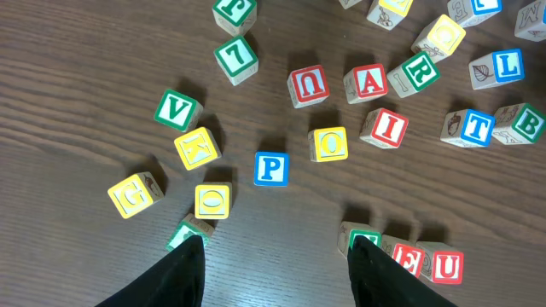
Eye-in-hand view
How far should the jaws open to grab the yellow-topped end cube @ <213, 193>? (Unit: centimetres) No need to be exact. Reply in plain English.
The real-world width of the yellow-topped end cube @ <213, 193> is close to 3 centimeters.
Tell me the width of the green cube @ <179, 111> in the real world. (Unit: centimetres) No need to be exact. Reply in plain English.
The green cube @ <179, 111> has a width of 3 centimeters.
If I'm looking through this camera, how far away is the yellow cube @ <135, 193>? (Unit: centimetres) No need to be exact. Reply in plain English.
The yellow cube @ <135, 193> lies at roughly 24 centimeters from the camera.
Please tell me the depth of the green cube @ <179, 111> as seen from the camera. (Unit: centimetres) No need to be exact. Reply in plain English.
The green cube @ <179, 111> is at a depth of 24 centimeters.
